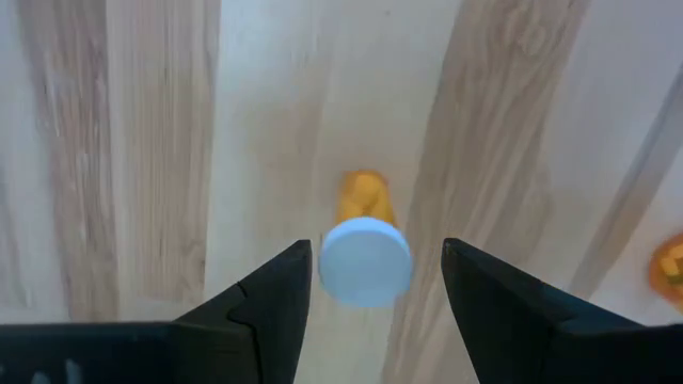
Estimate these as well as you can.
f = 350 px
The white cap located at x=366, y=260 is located 1.5 centimetres from the end effector's fingertips.
